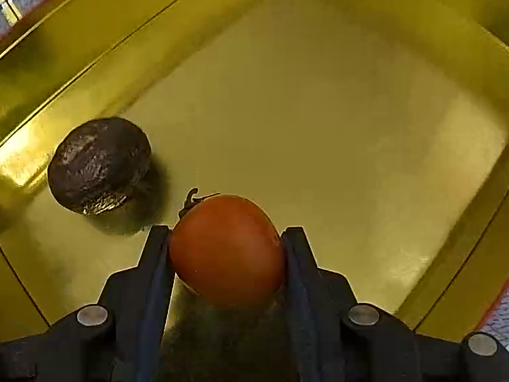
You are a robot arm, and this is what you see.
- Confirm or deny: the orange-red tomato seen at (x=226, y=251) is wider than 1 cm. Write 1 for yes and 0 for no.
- 1
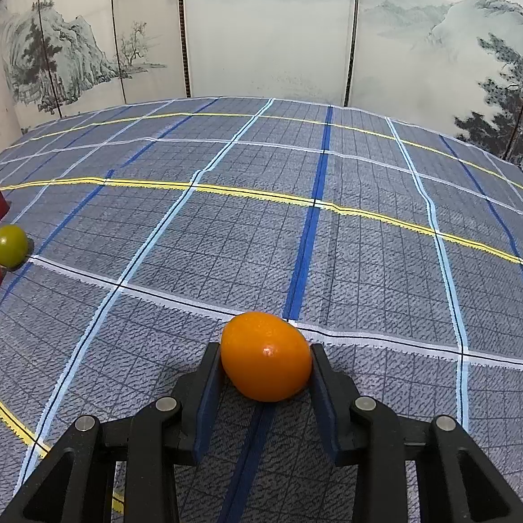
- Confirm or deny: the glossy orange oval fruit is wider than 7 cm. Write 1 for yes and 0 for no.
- 0
